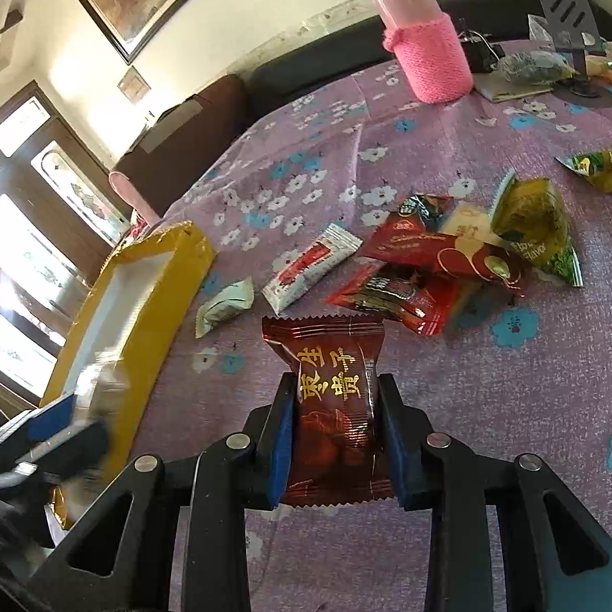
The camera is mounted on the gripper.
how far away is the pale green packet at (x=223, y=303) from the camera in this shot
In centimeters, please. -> About 21.0 cm.
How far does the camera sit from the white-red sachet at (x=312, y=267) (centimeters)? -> About 19.5 cm.
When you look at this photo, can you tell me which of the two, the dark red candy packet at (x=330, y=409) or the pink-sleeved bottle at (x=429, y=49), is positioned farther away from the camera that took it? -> The pink-sleeved bottle.
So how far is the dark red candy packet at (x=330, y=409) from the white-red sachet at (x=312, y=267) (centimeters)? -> About 11.3 cm.
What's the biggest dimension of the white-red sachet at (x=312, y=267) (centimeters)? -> About 7.2 cm.
